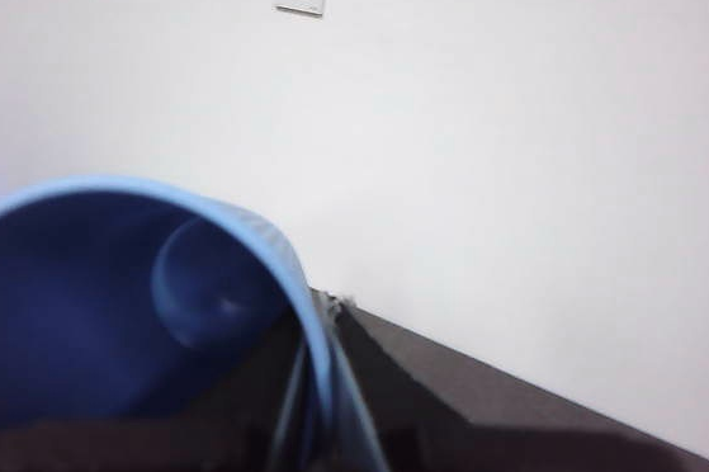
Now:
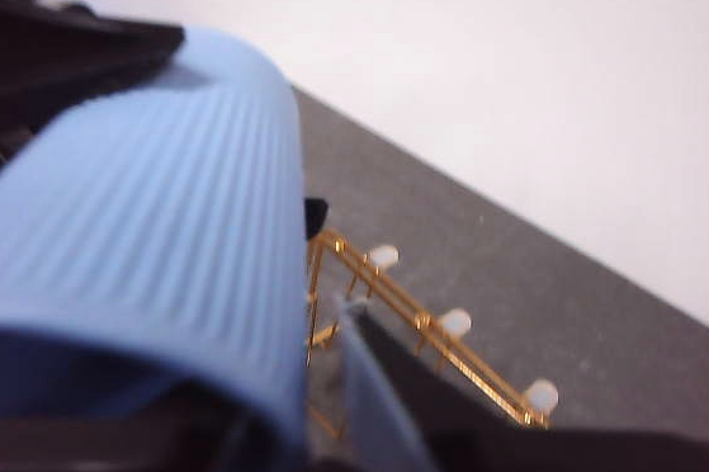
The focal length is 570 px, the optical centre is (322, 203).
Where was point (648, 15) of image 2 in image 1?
[460, 157]
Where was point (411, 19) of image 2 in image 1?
[291, 173]
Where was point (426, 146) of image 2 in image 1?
[321, 273]
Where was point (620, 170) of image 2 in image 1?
[471, 273]
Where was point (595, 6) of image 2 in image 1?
[423, 153]
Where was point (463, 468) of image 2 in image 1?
on the gripper
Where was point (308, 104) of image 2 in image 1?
hidden
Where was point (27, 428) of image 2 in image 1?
on the gripper
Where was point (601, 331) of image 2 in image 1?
[481, 411]
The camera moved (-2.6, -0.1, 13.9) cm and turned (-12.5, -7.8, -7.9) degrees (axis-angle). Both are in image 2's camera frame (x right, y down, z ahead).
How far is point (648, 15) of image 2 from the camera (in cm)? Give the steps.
Match in image 1: (460, 157)
Lens distortion: small
With the camera's turn undone = (460, 157) rotated by (12.5, 7.8, 7.9) degrees = (568, 50)
Parallax in x = 568 - 648 = -80 px
Pixels from centre = 568 - 322 = 246 px
Depth = (focal length * move right - pixels from centre * move ahead) / parallax = (570 * (-2.6) - 246 * 13.9) / (-80) = (-1482 - 3419.4) / (-80) = -4901.4 / (-80) = 61.3 cm
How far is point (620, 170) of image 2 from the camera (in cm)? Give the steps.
Match in image 1: (471, 273)
Lens distortion: small
With the camera's turn undone = (471, 273) rotated by (12.5, 7.8, 7.9) degrees = (553, 175)
Parallax in x = 553 - 620 = -67 px
Pixels from centre = 553 - 322 = 231 px
Depth = (focal length * move right - pixels from centre * move ahead) / parallax = (570 * (-2.6) - 231 * 13.9) / (-67) = (-1482 - 3210.9) / (-67) = -4692.9 / (-67) = 70.0 cm
